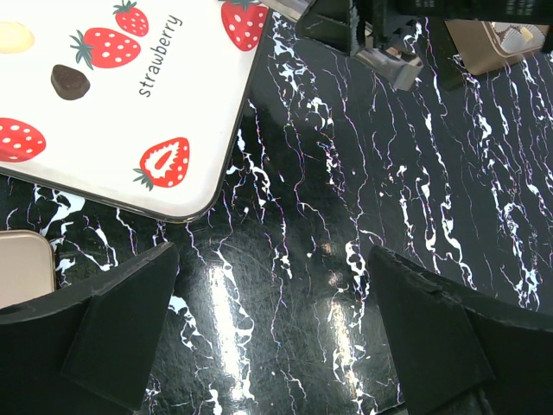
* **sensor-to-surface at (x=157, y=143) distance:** 34.7 centimeters
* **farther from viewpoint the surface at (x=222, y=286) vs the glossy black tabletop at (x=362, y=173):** the glossy black tabletop at (x=362, y=173)
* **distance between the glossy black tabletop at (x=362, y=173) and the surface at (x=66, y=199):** 33.7 centimeters
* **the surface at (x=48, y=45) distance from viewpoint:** 32.6 centimeters
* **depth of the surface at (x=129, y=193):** 32.8 centimeters
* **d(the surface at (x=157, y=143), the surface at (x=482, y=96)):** 53.6 centimeters
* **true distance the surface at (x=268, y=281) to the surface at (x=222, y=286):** 5.1 centimeters
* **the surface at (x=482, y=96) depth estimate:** 56.7 centimeters
